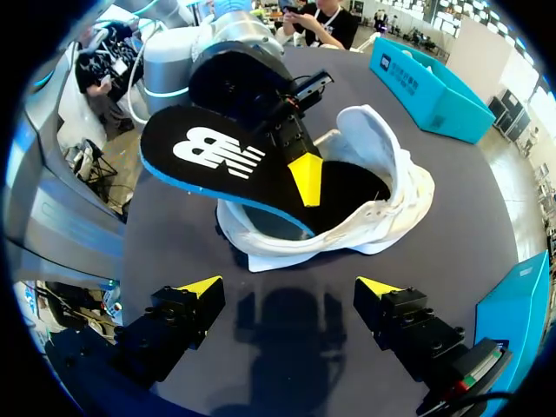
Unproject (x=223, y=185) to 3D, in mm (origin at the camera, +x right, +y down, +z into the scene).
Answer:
(-32, -14, 85)

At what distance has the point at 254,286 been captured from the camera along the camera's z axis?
0.687 ft

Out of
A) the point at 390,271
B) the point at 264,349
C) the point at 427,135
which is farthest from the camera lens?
the point at 427,135

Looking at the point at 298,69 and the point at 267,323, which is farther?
the point at 298,69

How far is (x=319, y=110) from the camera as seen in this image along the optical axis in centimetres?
33.5

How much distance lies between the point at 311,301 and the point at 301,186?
144 millimetres

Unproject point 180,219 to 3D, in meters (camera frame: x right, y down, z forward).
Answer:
(-0.169, 0.009, 0.245)

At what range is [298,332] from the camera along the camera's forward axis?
0.187 m

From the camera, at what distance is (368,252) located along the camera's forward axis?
0.217m

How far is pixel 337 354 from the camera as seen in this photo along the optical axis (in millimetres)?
172

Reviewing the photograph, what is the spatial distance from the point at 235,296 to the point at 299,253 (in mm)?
116

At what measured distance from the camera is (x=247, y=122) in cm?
15.9

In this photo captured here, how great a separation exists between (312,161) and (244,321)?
0.641 ft

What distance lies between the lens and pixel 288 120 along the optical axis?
0.141 metres

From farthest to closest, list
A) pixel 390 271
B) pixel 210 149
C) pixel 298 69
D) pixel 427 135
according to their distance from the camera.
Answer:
pixel 298 69 > pixel 427 135 > pixel 390 271 > pixel 210 149

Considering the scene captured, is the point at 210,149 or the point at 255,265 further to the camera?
the point at 255,265

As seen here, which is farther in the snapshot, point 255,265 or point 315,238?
point 255,265

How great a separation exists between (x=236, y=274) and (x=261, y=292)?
0.039m

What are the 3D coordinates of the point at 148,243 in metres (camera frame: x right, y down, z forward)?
(-0.231, 0.049, 0.229)

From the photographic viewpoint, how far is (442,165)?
0.285 meters

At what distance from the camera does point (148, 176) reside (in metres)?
0.281

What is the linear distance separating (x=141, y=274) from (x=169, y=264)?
2.68 inches

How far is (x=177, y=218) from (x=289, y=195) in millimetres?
213
